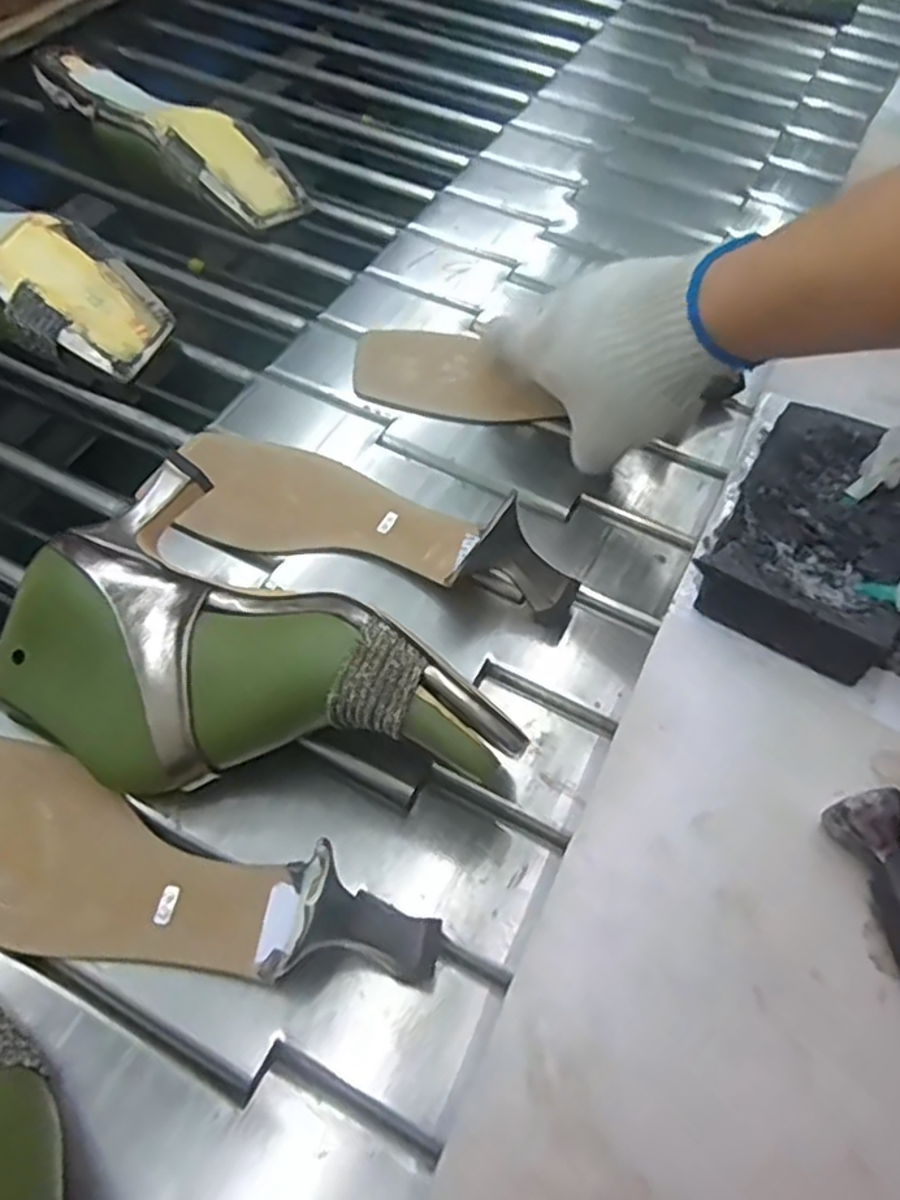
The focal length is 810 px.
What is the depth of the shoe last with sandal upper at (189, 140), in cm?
62.4
